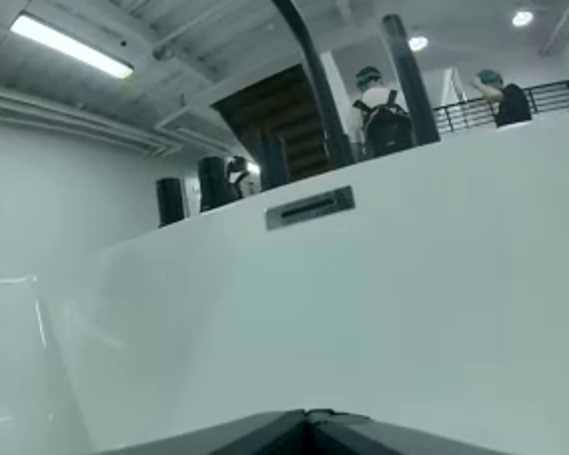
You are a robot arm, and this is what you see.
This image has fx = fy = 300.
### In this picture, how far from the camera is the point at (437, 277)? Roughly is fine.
11 in

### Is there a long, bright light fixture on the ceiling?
Yes, a long, bright light fixture is mounted on the ceiling at the upper left.

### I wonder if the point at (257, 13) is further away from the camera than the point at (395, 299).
Yes

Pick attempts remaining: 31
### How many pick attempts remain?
There are 31 pick attempts remaining.

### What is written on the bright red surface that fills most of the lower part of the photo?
The large surface filling most of the lower part of the photo is pale, nearly white, rather than bright red, and no writing can be seen on it.

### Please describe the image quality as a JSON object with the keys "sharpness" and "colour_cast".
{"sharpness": "soft and slightly blurry", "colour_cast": "pale green"}

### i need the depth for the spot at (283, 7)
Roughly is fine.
15 in

